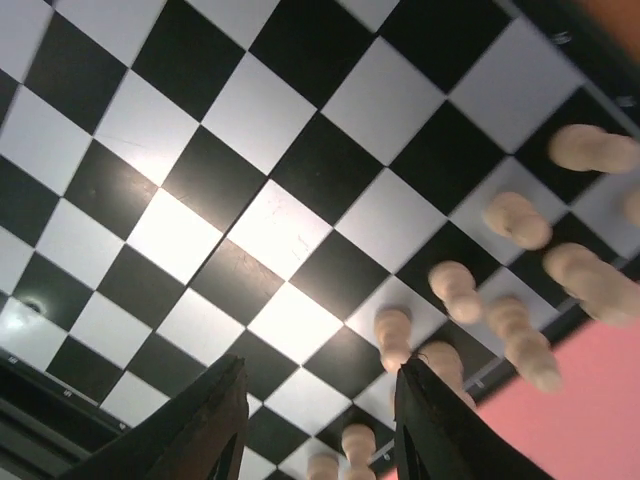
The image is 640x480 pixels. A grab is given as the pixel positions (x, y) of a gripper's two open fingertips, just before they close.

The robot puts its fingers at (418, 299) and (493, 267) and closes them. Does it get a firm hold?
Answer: Yes

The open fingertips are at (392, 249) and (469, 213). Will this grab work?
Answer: No

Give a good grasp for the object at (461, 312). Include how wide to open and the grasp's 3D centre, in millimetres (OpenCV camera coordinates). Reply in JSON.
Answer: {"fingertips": [[410, 298], [498, 261]], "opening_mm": 36, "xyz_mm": [52, 16, 154]}

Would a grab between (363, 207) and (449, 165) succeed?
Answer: No

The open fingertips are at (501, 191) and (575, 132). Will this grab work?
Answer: No

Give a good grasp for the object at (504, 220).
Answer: [[490, 176], [529, 249]]

